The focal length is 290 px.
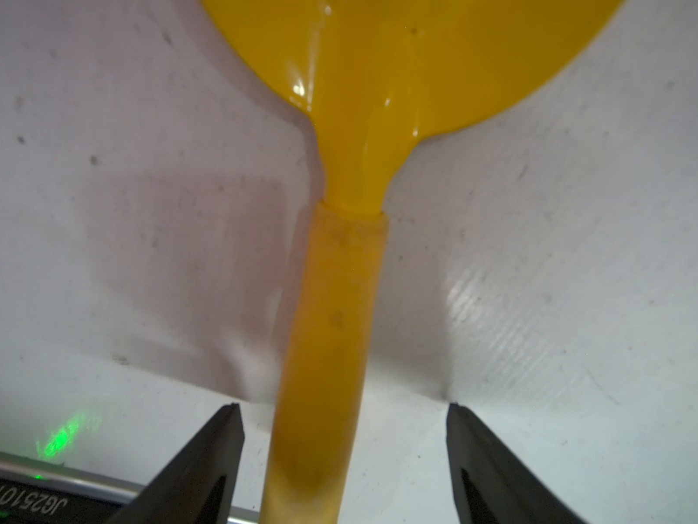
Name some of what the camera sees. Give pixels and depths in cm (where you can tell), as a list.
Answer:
- yellow plastic shovel (332, 318)
- scuffed white worktop (57, 227): 7.5 cm

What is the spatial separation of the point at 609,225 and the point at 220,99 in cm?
9.7

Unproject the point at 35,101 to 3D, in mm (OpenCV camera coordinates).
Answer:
(-68, -33, 61)

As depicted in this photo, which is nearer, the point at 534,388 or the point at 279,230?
the point at 279,230

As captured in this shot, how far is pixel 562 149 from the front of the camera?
6.6 cm

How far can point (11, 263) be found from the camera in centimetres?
7.9

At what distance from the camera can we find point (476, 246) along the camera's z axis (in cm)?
7.8

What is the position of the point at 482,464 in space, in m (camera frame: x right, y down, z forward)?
(0.033, 0.046, 0.073)

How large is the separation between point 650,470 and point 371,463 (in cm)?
11.3

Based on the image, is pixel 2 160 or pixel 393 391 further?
pixel 393 391

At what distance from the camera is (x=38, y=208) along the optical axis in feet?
0.24

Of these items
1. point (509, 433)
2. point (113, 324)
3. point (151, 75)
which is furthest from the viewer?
point (509, 433)

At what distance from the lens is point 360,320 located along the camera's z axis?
6.4cm

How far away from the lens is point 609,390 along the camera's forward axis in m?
0.10

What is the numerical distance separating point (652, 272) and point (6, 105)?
6.35 inches

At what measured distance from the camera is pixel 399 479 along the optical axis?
12.7 centimetres

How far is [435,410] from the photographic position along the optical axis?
0.11 meters

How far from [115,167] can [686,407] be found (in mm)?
190
